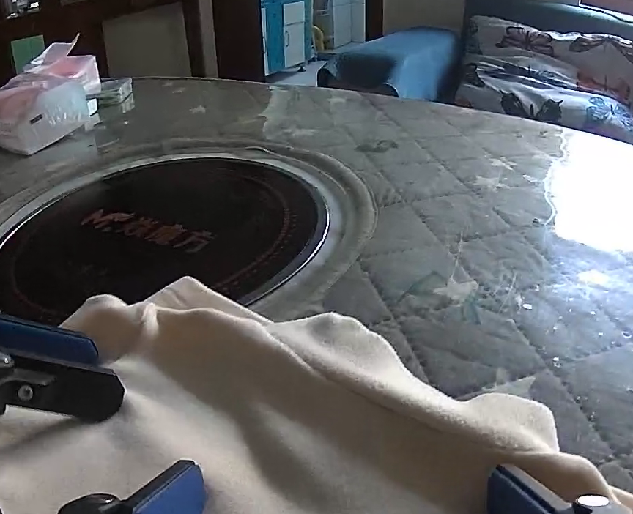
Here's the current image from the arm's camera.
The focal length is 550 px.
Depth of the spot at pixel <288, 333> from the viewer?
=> about 21.0 cm
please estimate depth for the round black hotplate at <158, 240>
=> about 33.3 cm
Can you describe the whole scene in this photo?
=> A cream cloth lies in the foreground on a large table with a grey, quilted-looking covering, with blue and black gripper parts around it. A round black panel is set in the table, and plastic-wrapped packs sit near the table's far left edge. Behind the table are a blue sofa with a floral-patterned cushion or cover and a doorway into another room.
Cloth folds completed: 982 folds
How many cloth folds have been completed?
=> 982 folds
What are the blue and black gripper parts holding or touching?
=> A cream-coloured cloth
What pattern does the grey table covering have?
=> It has a diamond, quilted-looking pattern with star shapes.
